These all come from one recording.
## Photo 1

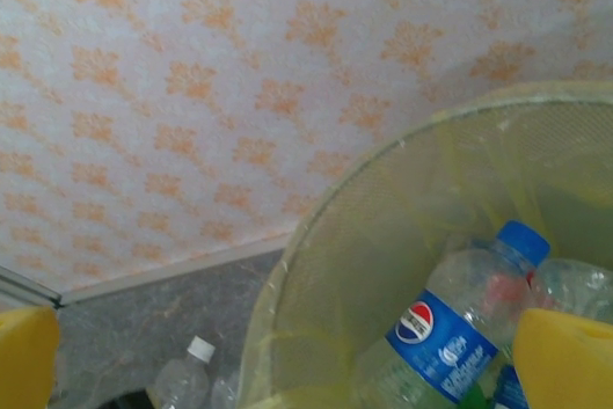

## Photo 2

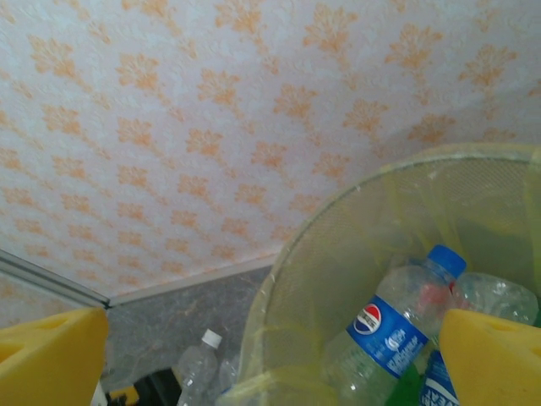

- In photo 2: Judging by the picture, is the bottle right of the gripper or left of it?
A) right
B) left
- A
